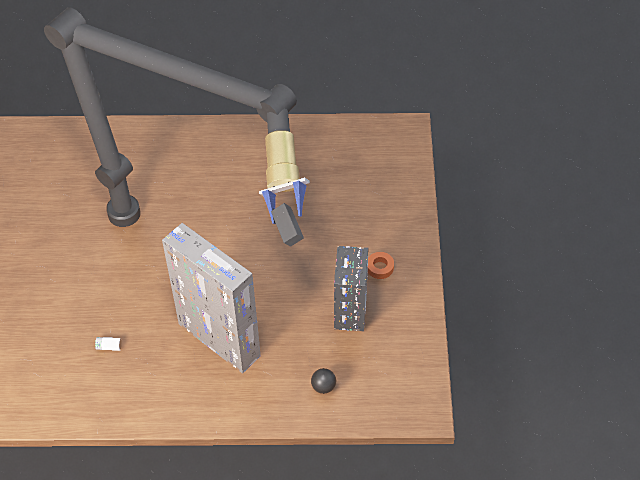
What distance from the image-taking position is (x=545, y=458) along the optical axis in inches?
128.69

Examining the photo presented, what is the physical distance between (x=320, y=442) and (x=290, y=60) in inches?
83.32

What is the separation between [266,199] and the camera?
2281 millimetres

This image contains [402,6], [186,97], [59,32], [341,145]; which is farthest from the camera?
[402,6]

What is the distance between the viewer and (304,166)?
2.77 metres

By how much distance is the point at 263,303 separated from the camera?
2.54 metres

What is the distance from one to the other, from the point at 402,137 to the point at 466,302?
35.74 inches

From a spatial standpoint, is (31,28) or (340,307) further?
(31,28)

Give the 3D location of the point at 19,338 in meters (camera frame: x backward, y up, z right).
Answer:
(-2.497, -0.208, -0.634)

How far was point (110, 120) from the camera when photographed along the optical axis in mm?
2865

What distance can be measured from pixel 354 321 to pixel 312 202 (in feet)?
1.18

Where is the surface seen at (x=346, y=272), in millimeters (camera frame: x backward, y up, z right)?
(-2380, -65, 53)

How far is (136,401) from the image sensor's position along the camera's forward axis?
240.4 cm

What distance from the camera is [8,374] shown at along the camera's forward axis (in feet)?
8.02

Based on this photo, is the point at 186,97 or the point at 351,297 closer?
the point at 351,297

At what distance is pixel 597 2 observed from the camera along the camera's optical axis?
14.318ft

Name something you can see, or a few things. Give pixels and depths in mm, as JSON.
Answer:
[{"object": "ball", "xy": [323, 380], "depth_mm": 2372}]

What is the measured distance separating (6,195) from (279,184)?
78.7 centimetres
